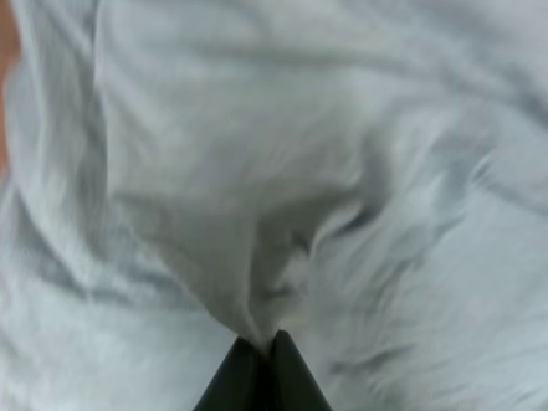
Is point x=65, y=298 further away from the camera than point x=351, y=386? (yes/no)

No

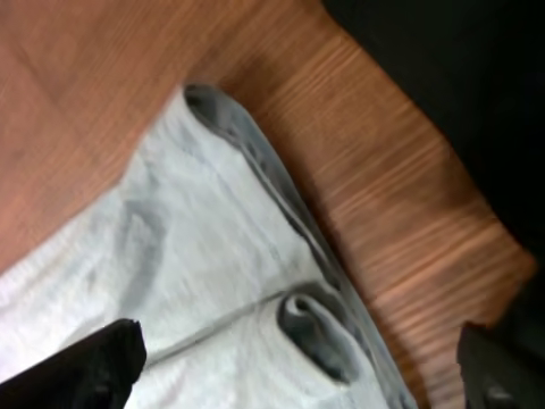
Is point x=360, y=301 further away from the camera than point x=110, y=370? (yes/no)

Yes

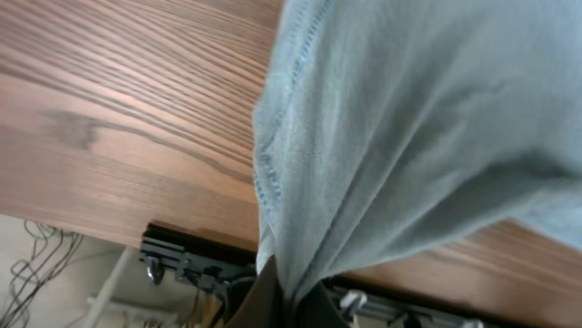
Is point x=145, y=131 further away from the camera than point x=495, y=73? (yes/no)

Yes

